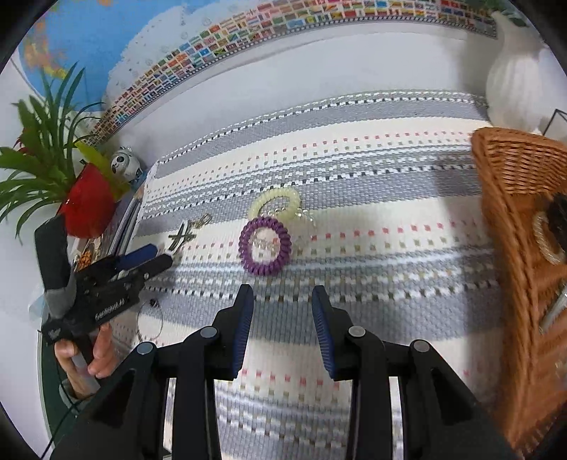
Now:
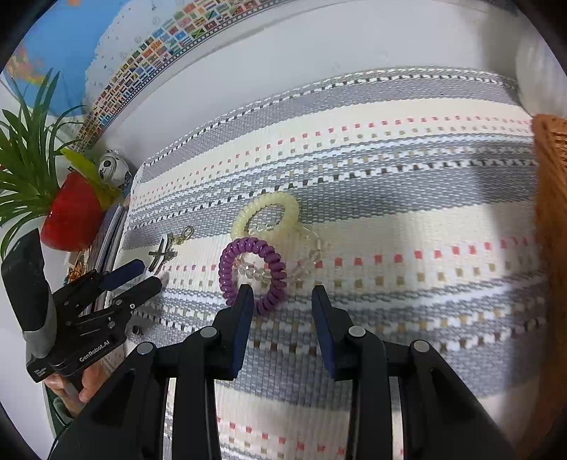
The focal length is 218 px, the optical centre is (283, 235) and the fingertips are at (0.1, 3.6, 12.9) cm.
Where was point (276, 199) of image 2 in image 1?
[282, 193]
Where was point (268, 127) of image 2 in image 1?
[275, 137]
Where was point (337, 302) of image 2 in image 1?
[327, 263]
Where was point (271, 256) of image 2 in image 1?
[280, 229]
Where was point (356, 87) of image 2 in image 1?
[346, 108]
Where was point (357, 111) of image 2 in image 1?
[345, 127]
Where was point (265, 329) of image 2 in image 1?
[274, 285]
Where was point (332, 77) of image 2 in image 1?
[328, 98]
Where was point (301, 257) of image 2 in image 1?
[301, 233]
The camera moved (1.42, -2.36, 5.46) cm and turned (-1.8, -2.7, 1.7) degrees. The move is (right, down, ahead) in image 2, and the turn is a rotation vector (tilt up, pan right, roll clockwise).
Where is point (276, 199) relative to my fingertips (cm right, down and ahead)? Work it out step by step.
Same point in image 1: (282, 193)
Lens distortion: small
With the camera's turn undone = (282, 193) rotated by (1.8, 2.7, -1.7) degrees = (291, 186)
Shift in x = 291 - 276 = 15 px
Pixels from centre = 291 - 283 = 8 px
Depth = (focal length × move right - pixels from centre × move ahead) / shift = (218 × 1.42 - 8 × 5.46) / 15 = (309.56 - 43.68) / 15 = 265.88 / 15 = 17.7 cm
Right of the camera = (x - centre x) × depth / focal length = (276 - 283) × 17.7 / 218 = -0.6 cm
Down from the camera = (y - centre y) × depth / focal length = (199 - 235) × 17.7 / 218 = -2.9 cm
From the fingertips = (right, down, depth) - fingertips = (-0.6, -2.9, 17.7) - (0.1, 3.6, 12.9) = (-0.7, -6.5, 4.8) cm
Between the fingers? no
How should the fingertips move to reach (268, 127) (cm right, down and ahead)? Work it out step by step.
Same point in image 1: (275, 137)
Lens distortion: small
With the camera's turn undone = (275, 137) rotated by (1.8, 2.7, -1.7) degrees = (282, 129)
Shift in x = 282 - 268 = 14 px
Pixels from centre = 282 - 283 = -1 px
Depth = (focal length × move right - pixels from centre × move ahead) / shift = (218 × 1.42 - (-1) × 5.46) / 14 = (309.56 - (-5.46)) / 14 = 315.02 / 14 = 22.5 cm
Right of the camera ≈ -1.7 cm
Down from the camera ≈ -12.2 cm
From the fingertips = (right, down, depth) - fingertips = (-1.7, -12.2, 22.5) - (0.1, 3.6, 12.9) = (-1.8, -15.8, 9.6) cm
Between the fingers? no
